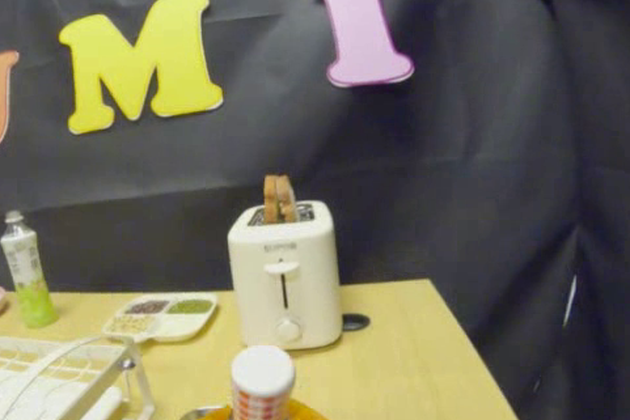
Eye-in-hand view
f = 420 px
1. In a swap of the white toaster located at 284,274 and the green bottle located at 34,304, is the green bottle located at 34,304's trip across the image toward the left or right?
right
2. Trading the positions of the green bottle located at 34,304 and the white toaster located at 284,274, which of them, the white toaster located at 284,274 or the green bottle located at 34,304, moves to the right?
the green bottle
